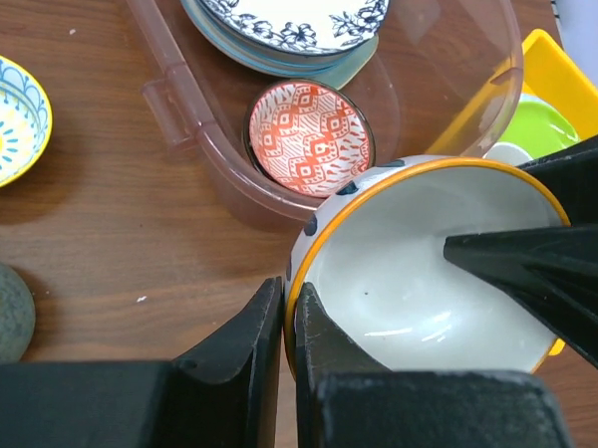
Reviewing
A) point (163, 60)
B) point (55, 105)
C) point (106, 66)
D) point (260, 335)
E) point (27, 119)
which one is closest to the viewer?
point (260, 335)

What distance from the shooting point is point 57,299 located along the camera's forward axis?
0.327m

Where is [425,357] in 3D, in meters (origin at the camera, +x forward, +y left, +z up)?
(0.168, -0.056, -0.059)

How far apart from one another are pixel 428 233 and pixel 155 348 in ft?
0.886

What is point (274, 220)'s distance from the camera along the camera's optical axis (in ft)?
1.311

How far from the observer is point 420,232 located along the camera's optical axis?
0.167 metres

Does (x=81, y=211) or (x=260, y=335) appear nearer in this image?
(x=260, y=335)

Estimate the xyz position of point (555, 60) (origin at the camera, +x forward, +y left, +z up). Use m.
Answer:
(0.528, -0.358, 0.229)

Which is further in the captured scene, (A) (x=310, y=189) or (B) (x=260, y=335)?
(A) (x=310, y=189)

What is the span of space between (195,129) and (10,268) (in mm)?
190

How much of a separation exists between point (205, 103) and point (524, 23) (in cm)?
61.9

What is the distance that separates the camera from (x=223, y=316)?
1.189ft

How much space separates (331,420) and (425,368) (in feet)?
0.503

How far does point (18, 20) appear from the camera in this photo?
37.8 cm

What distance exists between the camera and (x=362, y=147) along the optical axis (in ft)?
1.247

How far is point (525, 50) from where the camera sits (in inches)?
20.31

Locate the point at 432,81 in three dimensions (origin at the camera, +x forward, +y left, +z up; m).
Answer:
(0.517, -0.179, 0.192)

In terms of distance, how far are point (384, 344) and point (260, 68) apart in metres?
0.302

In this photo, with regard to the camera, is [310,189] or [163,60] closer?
[163,60]

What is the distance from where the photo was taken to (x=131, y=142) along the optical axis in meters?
0.379

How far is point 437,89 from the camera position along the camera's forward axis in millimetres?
516

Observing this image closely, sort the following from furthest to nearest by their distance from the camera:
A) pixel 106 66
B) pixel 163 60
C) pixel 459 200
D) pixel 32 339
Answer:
1. pixel 106 66
2. pixel 32 339
3. pixel 163 60
4. pixel 459 200

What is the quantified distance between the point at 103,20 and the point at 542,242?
0.450 m
